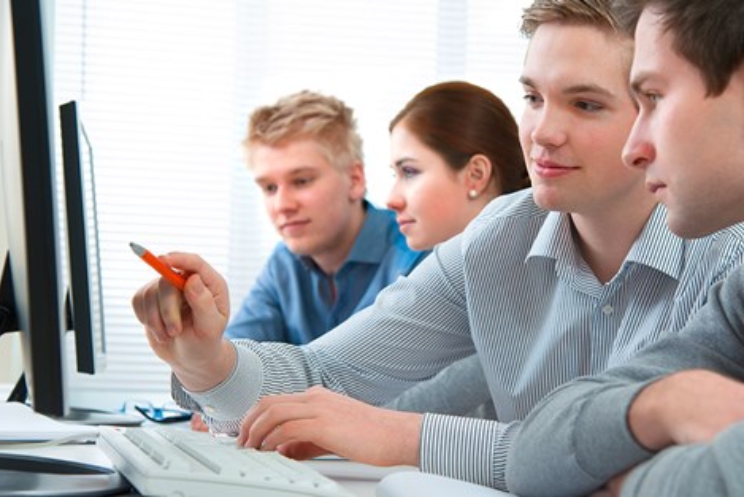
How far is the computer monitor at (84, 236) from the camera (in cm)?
120.8
